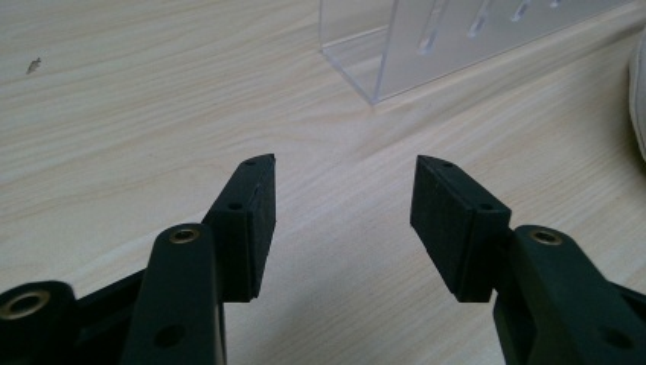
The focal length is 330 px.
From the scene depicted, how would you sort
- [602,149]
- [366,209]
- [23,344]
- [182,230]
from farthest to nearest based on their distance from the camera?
[602,149] → [366,209] → [182,230] → [23,344]

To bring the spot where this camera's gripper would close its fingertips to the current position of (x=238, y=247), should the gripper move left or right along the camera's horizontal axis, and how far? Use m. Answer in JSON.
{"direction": "left", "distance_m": 0.030}

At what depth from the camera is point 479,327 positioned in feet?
0.427

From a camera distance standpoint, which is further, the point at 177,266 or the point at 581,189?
the point at 581,189

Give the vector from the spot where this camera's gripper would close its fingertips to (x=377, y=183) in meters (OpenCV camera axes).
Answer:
(0.017, -0.002, 0.056)

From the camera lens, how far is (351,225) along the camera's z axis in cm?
15.3

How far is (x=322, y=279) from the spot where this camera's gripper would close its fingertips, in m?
0.048

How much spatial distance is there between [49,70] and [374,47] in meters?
0.211

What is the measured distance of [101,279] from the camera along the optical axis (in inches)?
5.29

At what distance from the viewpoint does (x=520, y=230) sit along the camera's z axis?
2.94 inches

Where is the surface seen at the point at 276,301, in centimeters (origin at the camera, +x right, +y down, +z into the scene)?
(-1.9, 4.8, 13.3)

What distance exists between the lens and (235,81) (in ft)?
0.680

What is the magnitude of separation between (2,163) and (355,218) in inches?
7.00

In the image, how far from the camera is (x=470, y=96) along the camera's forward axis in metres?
0.209

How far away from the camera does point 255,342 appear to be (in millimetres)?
124

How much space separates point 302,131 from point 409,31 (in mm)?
75

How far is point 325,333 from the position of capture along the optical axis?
12.7cm

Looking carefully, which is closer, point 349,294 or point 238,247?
point 238,247

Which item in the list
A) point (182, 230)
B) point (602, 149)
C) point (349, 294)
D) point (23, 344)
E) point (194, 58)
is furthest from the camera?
point (194, 58)

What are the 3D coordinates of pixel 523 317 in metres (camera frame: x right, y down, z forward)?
(0.042, 0.028, 0.069)

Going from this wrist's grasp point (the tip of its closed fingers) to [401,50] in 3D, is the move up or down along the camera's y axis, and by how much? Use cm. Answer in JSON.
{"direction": "up", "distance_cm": 7.1}

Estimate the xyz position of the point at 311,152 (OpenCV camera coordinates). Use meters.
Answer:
(-0.006, -0.016, 0.177)

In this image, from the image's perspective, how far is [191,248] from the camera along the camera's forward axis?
0.068 m

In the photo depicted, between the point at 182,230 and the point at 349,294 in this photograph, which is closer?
the point at 182,230

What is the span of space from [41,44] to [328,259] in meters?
0.241

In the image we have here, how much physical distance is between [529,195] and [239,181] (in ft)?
0.494

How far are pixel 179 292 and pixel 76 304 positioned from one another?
21 mm
